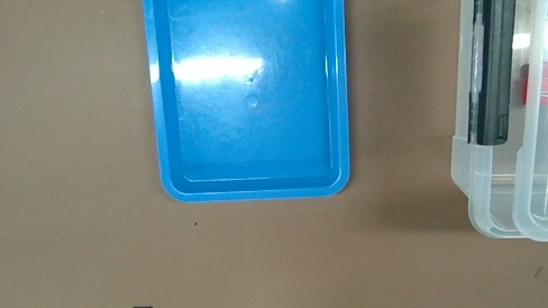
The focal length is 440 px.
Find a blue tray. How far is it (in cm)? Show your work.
Pixel: (245, 21)
Endpoints: (152, 78), (345, 68)
Apparent span = √((345 − 152)² + (78 − 68)²) = 193 px
True span ≈ 26.2 cm
Depth = focal length × true span ÷ apparent span = 440 × 26.2 ÷ 193 = 59.7 cm
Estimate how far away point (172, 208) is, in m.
0.647
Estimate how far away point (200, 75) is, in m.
0.612
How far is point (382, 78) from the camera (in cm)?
61.0
